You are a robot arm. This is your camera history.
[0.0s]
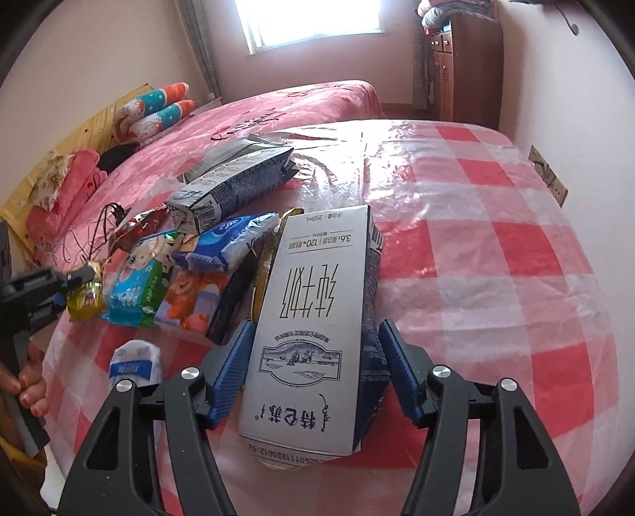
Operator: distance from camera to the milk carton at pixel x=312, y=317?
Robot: Approximately 106 mm.
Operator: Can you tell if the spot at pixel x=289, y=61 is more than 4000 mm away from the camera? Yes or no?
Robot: no
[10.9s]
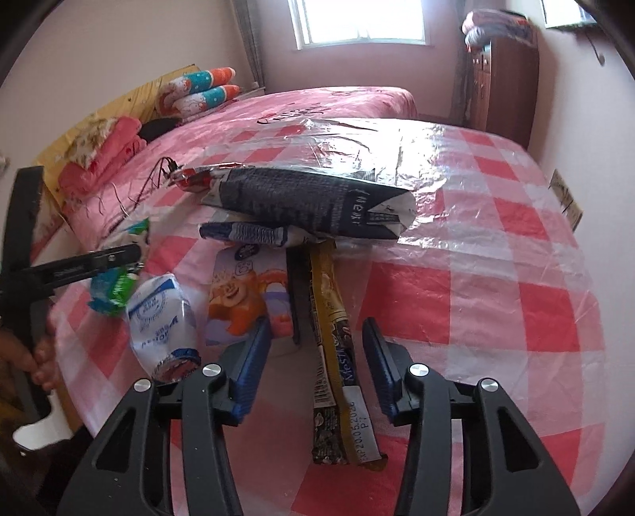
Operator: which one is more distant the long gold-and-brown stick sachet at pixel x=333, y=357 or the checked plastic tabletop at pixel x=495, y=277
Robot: Farther: the checked plastic tabletop
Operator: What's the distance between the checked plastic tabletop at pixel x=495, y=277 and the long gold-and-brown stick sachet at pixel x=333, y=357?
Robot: The distance is about 129 mm.
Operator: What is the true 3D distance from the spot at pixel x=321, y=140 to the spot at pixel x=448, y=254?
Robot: My estimate is 288 mm.
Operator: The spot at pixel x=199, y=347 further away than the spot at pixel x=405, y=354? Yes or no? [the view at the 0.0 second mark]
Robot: yes
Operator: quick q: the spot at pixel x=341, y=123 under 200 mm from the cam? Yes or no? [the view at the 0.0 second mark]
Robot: no
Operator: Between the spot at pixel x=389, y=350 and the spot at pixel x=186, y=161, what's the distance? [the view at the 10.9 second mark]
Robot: approx 971 mm
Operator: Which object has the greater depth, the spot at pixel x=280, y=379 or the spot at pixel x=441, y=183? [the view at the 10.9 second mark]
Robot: It's the spot at pixel x=441, y=183.
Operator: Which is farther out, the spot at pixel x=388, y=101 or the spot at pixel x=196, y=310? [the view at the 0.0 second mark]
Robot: Probably the spot at pixel x=388, y=101.
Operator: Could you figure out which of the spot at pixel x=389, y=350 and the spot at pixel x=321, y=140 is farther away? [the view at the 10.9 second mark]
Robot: The spot at pixel x=321, y=140 lies farther out.
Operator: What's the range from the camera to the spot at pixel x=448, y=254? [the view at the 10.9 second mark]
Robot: Looks like 165 mm.
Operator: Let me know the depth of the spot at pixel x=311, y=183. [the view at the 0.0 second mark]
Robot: Maybe 241 mm.
